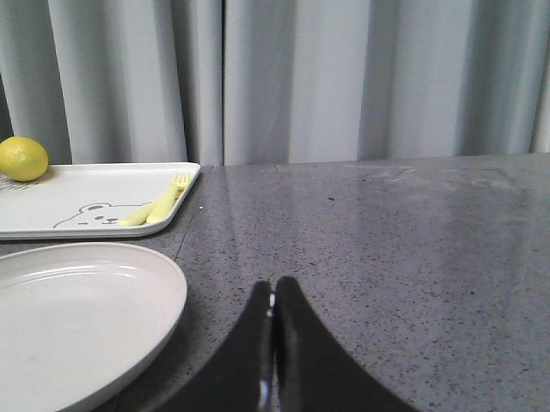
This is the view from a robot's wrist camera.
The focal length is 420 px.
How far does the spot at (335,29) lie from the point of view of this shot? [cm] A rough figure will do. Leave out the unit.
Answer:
66
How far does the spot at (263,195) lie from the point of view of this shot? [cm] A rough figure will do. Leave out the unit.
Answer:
56
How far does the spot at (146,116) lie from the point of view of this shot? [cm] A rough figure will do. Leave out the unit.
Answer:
69
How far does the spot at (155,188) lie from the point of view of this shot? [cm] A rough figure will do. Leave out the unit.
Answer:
59
